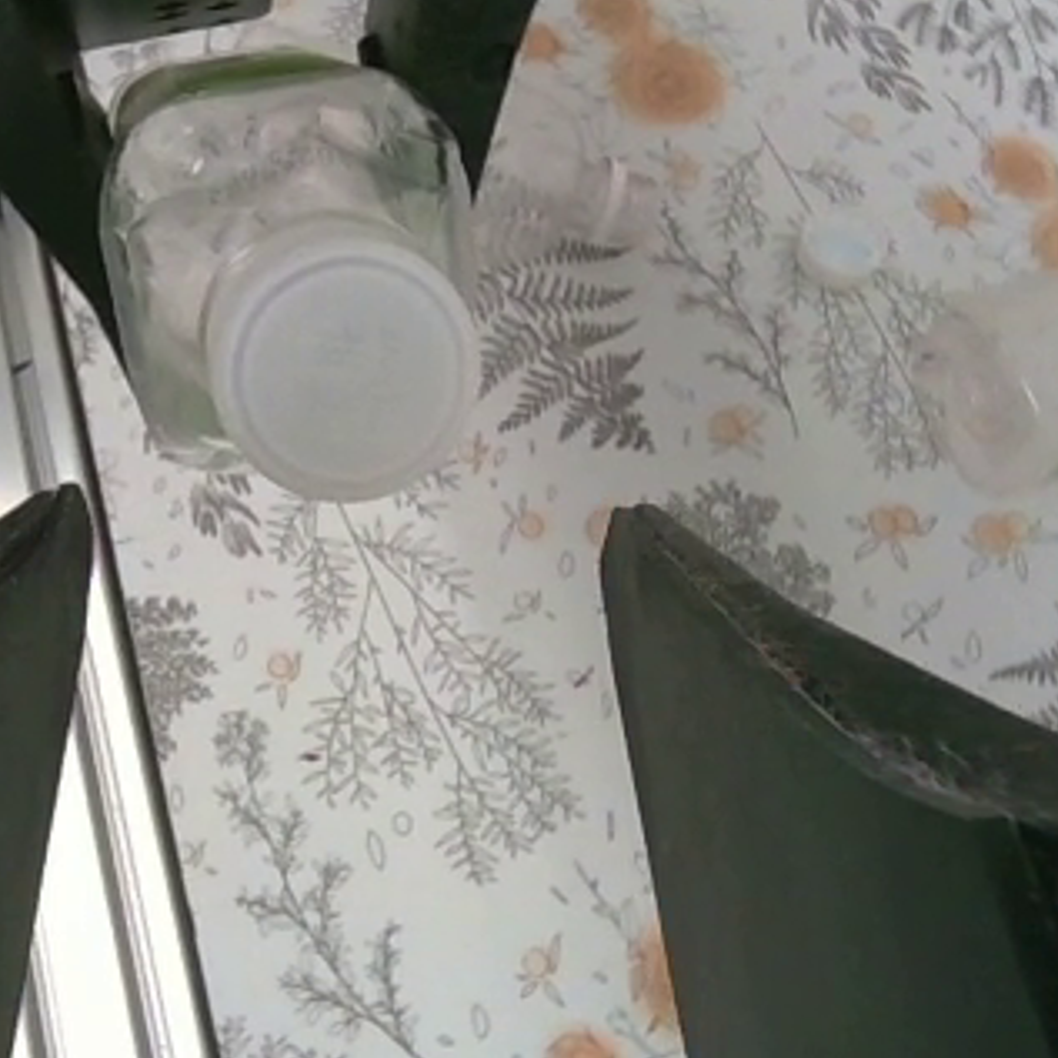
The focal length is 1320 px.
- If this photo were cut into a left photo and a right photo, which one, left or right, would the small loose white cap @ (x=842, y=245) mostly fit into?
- Right.
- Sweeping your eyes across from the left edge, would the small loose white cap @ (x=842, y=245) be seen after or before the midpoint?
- After.
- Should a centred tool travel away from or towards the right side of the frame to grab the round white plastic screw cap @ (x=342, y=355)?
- Away from.
